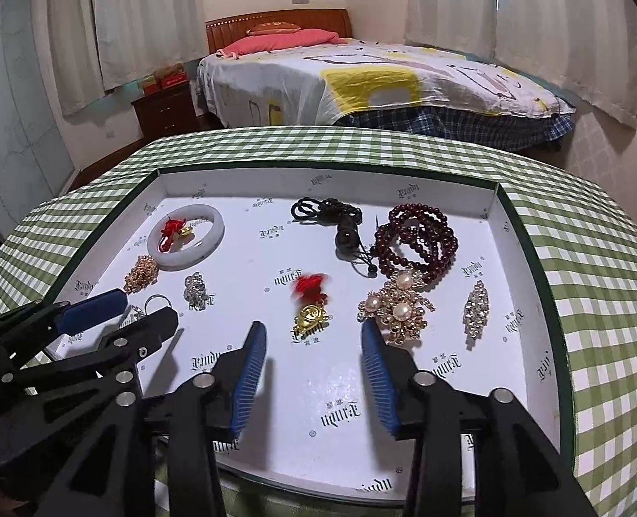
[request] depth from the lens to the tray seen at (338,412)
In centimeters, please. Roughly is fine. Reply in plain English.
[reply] About 12 centimetres from the camera.
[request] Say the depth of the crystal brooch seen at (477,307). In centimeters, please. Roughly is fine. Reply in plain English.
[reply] Depth: 14 centimetres.
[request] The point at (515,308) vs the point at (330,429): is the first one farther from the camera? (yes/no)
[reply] yes
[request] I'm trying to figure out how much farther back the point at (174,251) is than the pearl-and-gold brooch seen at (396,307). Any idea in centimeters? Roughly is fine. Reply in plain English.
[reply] 6 centimetres behind.
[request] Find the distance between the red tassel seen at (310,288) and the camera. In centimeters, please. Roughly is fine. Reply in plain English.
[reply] Its depth is about 16 centimetres.
